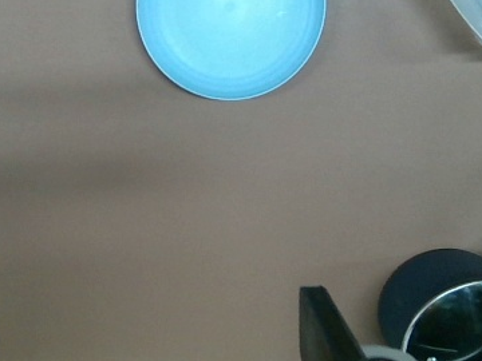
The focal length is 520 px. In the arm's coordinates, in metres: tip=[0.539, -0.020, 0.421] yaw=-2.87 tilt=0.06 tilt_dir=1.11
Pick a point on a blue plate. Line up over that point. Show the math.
Blue plate: at (230, 3)
Going straight down, the gripper lands at: (185, 98)
Gap right in the image ~ 0.051 m
Gap up in the image ~ 0.104 m
Image right, in the arm's axes = (cos(yaw), sin(yaw)) = (cos(-2.87), sin(-2.87)) = (-0.963, -0.268)
Image up, in the arm's axes = (-sin(yaw), cos(yaw)) = (0.268, -0.963)
Move = gap right * image right + gap up * image up = 0.051 * (-0.963, -0.268) + 0.104 * (0.268, -0.963) = (-0.021, -0.114) m
Target = tip + move = (0.539, -0.020) + (-0.021, -0.114) = (0.518, -0.134) m
Length of the move = sqrt((-0.021)**2 + (-0.114)**2) = 0.116 m
Lined up to begin with (within 0.02 m)? 0.116 >= 0.02, so no
